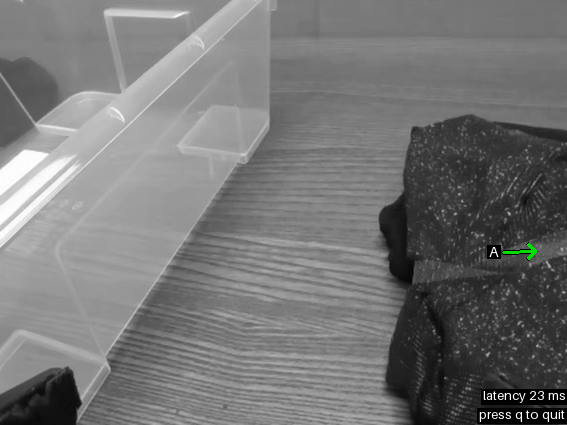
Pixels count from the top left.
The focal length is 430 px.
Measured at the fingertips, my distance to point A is 146 millimeters.
